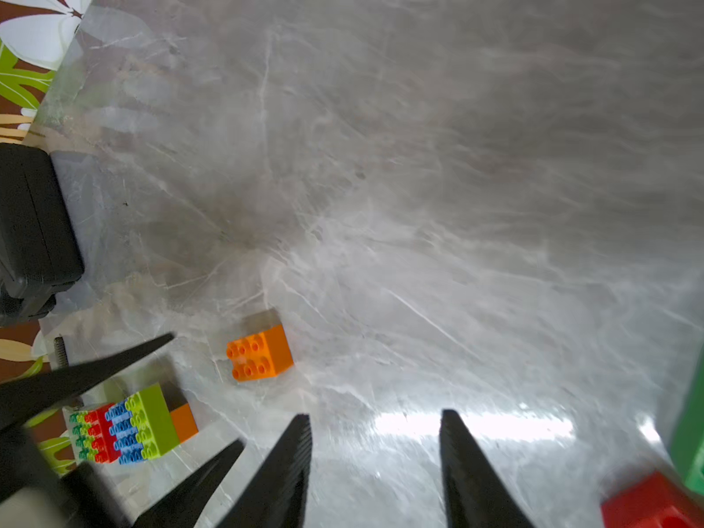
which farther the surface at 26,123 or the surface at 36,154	The surface at 26,123
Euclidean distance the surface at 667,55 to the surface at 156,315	43 centimeters
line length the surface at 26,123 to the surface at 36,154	17 centimeters
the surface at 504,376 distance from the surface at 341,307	11 centimeters
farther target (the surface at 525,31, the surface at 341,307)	The surface at 341,307
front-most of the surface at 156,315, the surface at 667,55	The surface at 667,55
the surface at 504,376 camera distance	15 centimeters
